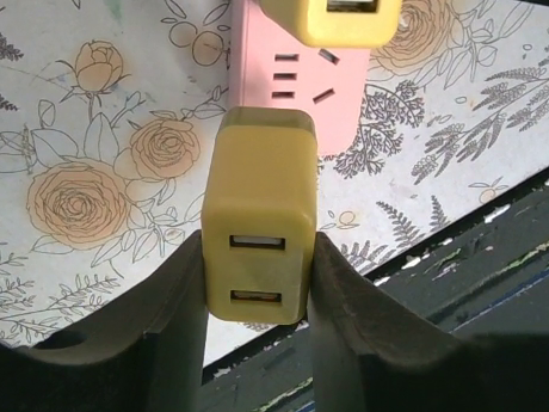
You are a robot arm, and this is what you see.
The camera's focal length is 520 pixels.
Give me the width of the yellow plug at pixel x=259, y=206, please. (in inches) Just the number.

1.0

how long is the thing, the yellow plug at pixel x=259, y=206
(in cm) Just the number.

5.4

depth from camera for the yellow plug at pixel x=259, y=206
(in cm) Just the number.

11.0

